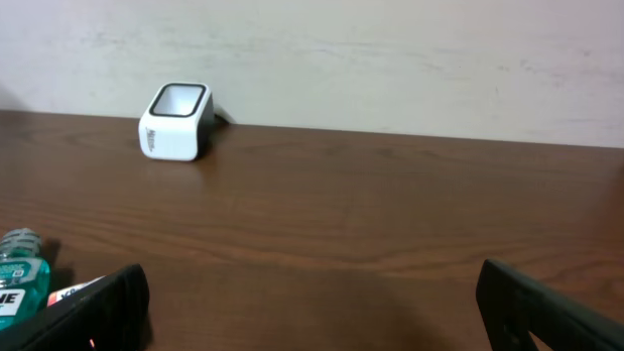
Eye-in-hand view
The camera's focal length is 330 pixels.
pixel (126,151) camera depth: 0.499 m
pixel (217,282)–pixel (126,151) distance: 0.317 m
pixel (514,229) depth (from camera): 0.377 m
